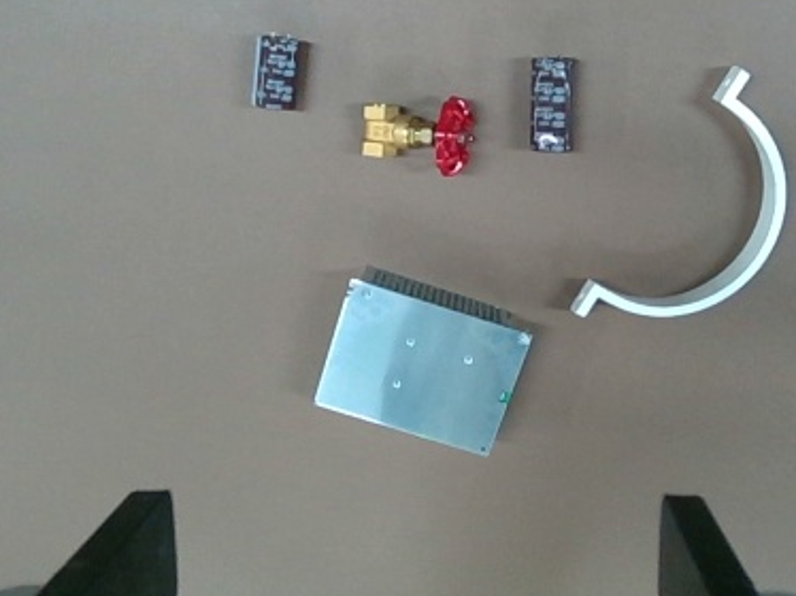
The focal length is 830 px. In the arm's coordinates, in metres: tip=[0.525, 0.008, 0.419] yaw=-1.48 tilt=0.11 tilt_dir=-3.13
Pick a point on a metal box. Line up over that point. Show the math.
Metal box: at (422, 362)
Going straight down, the gripper lands at: (459, 195)
Offset right in the picture: about -0.027 m
Offset up in the picture: about -0.112 m
Picture right, in the arm's axes = (cos(yaw), sin(yaw)) = (cos(-1.48), sin(-1.48)) = (0.091, -0.996)
Picture up, in the arm's axes = (-sin(yaw), cos(yaw)) = (0.996, 0.091)
Move = offset right * picture right + offset up * picture up = -0.027 * (0.091, -0.996) + (-0.112) * (0.996, 0.091) = (-0.114, 0.017) m
Target = tip + move = (0.525, 0.008) + (-0.114, 0.017) = (0.411, 0.025) m
Length of the move = sqrt((-0.114)^2 + 0.017^2) = 0.115 m
Lined up to begin with (within 0.02 m)? 0.115 >= 0.02, so no
